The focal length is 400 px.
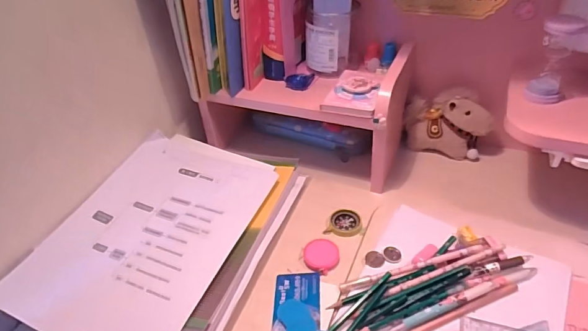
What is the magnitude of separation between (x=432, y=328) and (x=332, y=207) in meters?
0.211

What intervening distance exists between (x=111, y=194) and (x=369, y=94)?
377mm

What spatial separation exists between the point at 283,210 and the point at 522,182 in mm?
359

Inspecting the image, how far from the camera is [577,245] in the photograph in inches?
19.74

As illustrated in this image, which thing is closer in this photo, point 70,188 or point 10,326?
point 10,326

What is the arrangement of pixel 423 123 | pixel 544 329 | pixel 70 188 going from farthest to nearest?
1. pixel 423 123
2. pixel 70 188
3. pixel 544 329

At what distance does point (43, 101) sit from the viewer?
481 mm

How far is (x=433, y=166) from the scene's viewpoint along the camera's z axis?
0.646 metres

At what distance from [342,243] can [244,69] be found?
292mm

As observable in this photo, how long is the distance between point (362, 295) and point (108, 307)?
274 mm

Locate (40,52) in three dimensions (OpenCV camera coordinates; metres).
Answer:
(-0.286, -0.127, 0.451)

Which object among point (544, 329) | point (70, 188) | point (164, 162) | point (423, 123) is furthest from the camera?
point (423, 123)

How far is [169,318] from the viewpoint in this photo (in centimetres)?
41.1

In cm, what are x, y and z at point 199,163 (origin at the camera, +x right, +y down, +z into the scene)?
(-13.9, -0.2, 58.9)

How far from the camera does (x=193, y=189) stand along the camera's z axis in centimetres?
55.2

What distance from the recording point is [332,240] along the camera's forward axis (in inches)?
21.04

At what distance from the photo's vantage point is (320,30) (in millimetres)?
597

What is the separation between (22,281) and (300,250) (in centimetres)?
32.0

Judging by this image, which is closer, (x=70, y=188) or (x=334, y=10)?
(x=70, y=188)

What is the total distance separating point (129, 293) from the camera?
43.4 centimetres

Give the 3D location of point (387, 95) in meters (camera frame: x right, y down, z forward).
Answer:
(0.121, -0.092, 0.522)

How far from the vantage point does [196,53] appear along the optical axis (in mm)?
566

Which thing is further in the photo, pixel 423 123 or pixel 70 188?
pixel 423 123
